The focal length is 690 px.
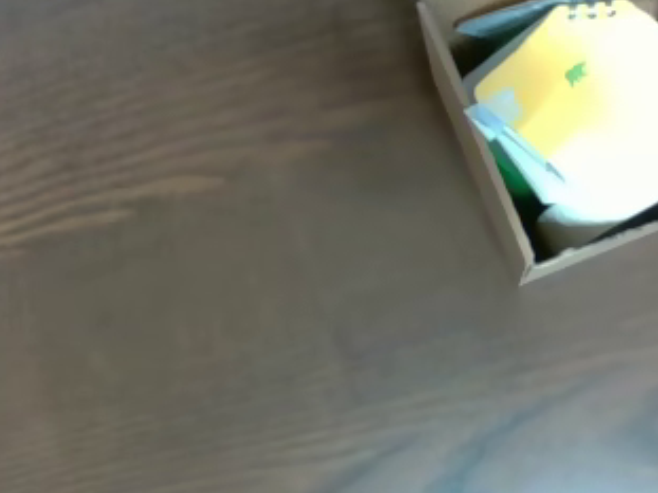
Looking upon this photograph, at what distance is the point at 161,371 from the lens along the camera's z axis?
1.405ft

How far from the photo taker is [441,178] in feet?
1.337

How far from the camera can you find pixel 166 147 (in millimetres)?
451

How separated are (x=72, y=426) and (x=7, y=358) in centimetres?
6.2

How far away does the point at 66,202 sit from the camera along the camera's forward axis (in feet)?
1.510

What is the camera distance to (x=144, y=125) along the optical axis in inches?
17.96

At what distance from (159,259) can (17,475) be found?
159mm

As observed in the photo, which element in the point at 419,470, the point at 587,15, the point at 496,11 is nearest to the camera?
the point at 587,15

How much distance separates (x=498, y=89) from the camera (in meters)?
0.306

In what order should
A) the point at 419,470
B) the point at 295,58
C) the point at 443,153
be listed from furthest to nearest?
the point at 295,58, the point at 443,153, the point at 419,470

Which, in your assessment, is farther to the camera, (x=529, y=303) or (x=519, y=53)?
(x=529, y=303)

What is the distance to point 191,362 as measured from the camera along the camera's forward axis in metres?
0.425

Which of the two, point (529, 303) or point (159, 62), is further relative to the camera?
point (159, 62)

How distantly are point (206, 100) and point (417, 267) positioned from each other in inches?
6.70

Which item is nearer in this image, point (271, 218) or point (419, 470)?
point (419, 470)

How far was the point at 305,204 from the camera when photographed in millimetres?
424

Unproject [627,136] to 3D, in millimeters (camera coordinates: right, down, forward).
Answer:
(128, -48, 285)

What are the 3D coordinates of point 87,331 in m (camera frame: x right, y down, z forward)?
(-0.147, 0.053, 0.443)

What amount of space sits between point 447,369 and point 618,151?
0.163m

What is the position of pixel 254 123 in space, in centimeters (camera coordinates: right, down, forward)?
(-4.4, -7.5, 44.0)

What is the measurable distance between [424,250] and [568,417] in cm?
12.7

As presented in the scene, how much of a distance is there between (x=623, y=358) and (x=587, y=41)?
0.578 ft

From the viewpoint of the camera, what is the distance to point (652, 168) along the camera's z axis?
0.292m
